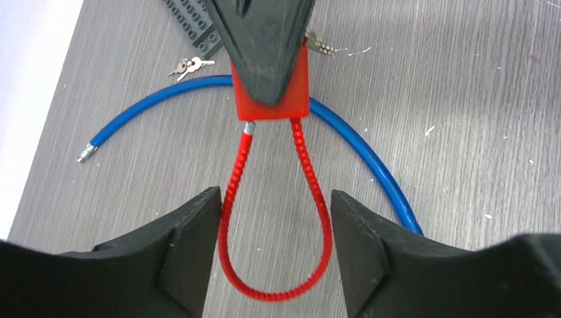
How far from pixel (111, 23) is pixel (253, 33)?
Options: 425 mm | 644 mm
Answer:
425 mm
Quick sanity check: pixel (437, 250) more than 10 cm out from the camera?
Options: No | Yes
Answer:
No
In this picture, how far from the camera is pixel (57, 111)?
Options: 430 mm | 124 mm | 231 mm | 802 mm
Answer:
430 mm
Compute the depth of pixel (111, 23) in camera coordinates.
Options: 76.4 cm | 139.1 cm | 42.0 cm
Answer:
42.0 cm
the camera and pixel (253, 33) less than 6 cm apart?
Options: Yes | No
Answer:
No
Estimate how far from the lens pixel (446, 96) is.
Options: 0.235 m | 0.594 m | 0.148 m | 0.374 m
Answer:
0.235 m
